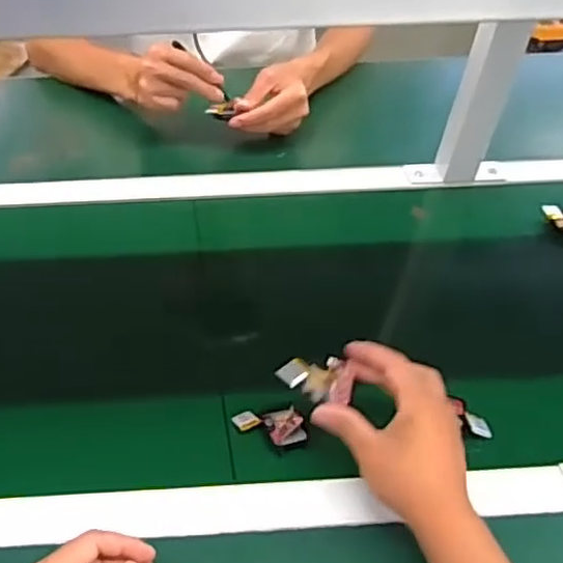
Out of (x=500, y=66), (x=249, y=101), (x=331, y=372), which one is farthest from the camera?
(x=249, y=101)

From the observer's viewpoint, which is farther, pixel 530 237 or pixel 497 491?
pixel 530 237

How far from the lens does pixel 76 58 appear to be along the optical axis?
3.034 feet

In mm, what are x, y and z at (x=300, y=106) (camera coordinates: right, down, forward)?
(15, -214, 869)

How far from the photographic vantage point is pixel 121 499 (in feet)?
1.561

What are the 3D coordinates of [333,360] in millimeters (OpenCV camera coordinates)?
(38, 64, 537)

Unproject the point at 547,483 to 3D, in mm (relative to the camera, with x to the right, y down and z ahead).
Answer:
(210, 165, 562)

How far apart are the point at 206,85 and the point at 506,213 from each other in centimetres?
38.4

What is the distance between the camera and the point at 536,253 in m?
0.781

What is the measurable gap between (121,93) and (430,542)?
686 mm

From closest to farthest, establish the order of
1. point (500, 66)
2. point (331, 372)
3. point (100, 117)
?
point (331, 372), point (500, 66), point (100, 117)

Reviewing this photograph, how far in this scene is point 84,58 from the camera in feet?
3.021

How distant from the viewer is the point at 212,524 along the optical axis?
0.483 m

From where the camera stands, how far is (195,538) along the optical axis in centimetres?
47.7

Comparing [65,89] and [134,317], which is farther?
[65,89]

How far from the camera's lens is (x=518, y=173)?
0.865m

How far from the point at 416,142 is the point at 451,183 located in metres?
0.179

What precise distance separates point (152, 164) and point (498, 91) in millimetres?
424

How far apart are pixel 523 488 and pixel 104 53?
72.7 centimetres

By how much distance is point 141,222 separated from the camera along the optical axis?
0.822m

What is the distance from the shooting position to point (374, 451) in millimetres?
478

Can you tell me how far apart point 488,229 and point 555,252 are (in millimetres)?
101

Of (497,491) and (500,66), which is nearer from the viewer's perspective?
(497,491)
